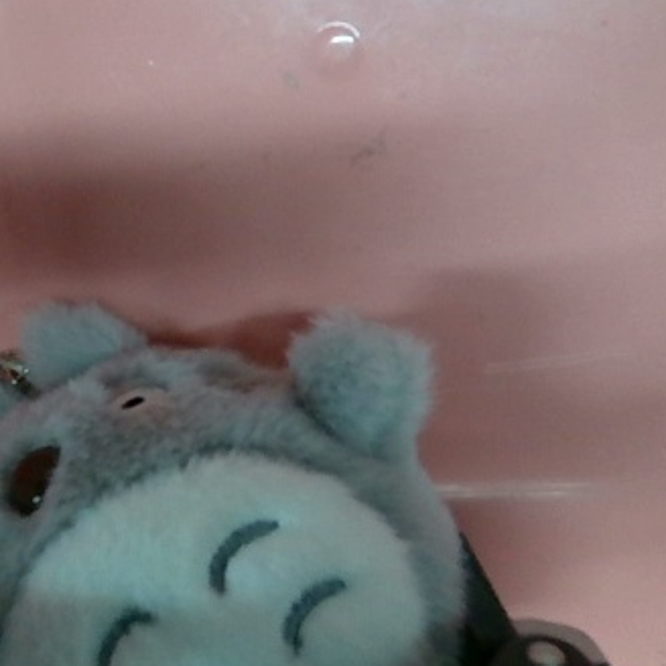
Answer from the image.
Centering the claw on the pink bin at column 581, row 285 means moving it 75 mm right and 57 mm up.
